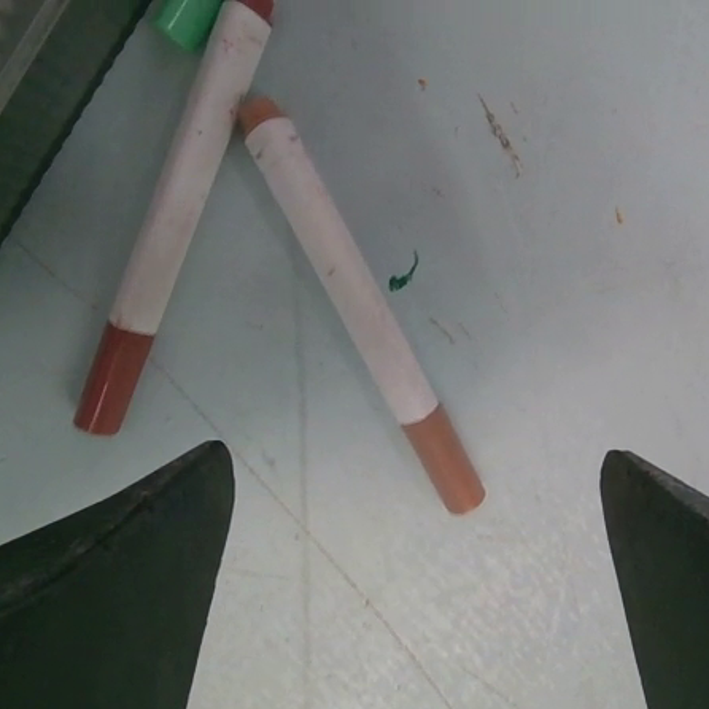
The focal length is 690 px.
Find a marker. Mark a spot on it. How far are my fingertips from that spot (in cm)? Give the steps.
Where the fingertips would meet: pixel (412, 465), depth: about 14.9 cm
Marker: pixel (301, 194), depth: about 18.0 cm
Ahead = object depth - fingertip depth = 18.0 - 14.9 = 3.1 cm
Right of the fingertips: about -3.0 cm
Down from the fingertips: about -6.7 cm
Distance = sqrt(ahead^2 + right^2 + down^2) = sqrt(3.1^2 + (-3.0)^2 + (-6.7)^2) = 8.0 cm
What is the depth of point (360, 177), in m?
0.18
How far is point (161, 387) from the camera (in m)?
0.19
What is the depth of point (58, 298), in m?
0.18
